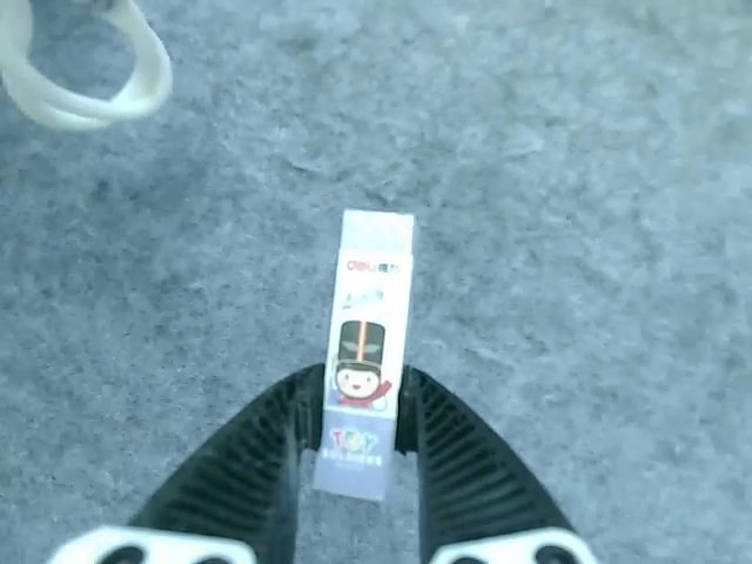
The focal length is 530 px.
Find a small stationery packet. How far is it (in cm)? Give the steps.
Position in the image: (373, 319)
Edge pixels: (351, 495), (380, 212)
Size in pixels = √((380 - 351)² + (495 - 212)²) = 284 px
Physical size ≈ 6.4 cm
Distance = focal length · physical size / size in pixels = 530 · 6.4 / 284 = 11.9 cm
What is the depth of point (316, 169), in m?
0.181
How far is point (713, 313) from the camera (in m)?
0.166
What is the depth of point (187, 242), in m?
0.188
